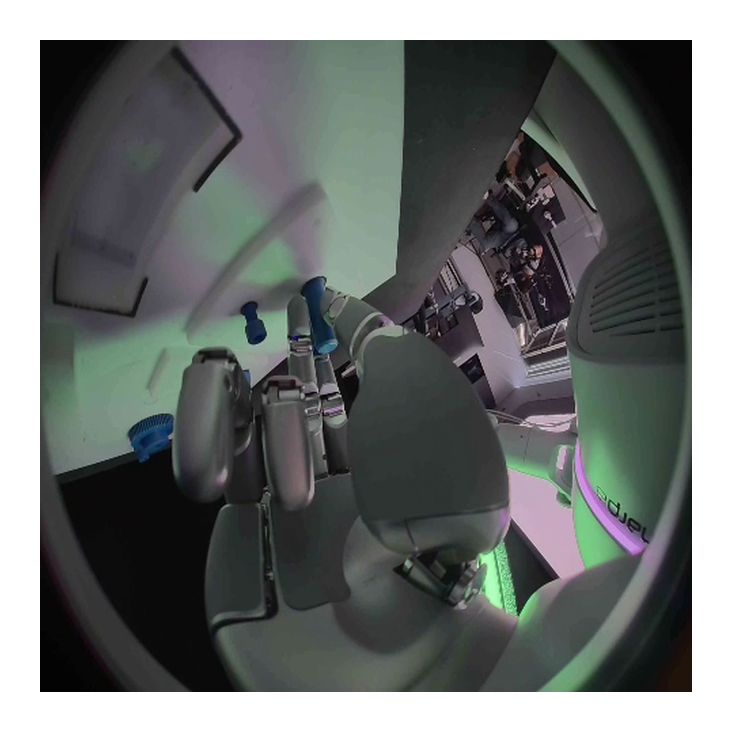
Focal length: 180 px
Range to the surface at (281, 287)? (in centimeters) 11.2
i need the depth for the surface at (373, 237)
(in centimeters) 13.5
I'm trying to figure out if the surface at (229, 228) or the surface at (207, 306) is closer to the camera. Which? surface at (229, 228)
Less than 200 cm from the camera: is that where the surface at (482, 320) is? no
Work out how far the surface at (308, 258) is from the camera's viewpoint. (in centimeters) 10.5
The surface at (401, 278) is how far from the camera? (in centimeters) 26.5
